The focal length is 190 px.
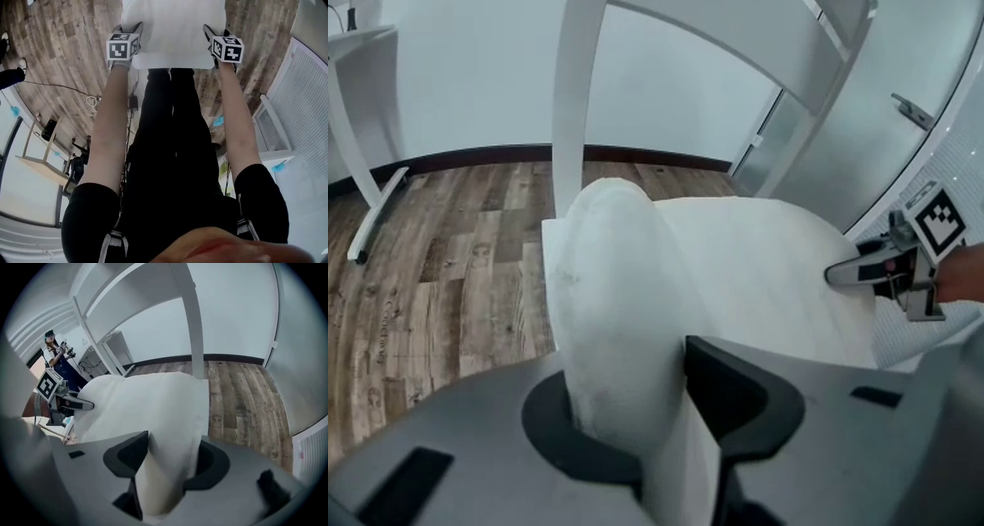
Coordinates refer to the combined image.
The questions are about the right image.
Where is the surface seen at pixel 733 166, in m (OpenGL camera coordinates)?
(0.653, 0.809, -1.441)

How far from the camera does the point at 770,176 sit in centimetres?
31.0

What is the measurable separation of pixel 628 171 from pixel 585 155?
282mm

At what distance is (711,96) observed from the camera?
90.8 centimetres

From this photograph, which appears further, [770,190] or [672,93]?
[672,93]

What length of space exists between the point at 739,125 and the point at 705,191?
0.598 metres

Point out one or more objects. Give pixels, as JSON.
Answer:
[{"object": "white desk leg", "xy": [358, 158]}, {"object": "chair", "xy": [574, 67]}]

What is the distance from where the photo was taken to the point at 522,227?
68.1cm

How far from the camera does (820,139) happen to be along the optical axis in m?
0.805

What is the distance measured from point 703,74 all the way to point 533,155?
3.496ft

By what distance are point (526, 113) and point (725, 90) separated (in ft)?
3.791

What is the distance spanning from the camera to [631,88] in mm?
772

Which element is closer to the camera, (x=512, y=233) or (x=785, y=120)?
(x=512, y=233)

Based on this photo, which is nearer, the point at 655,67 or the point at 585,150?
the point at 655,67

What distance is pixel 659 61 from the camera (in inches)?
26.56

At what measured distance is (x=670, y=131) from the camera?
1057 millimetres

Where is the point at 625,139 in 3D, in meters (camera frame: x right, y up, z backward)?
(-0.182, 0.738, -1.028)

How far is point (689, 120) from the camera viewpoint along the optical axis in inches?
40.35
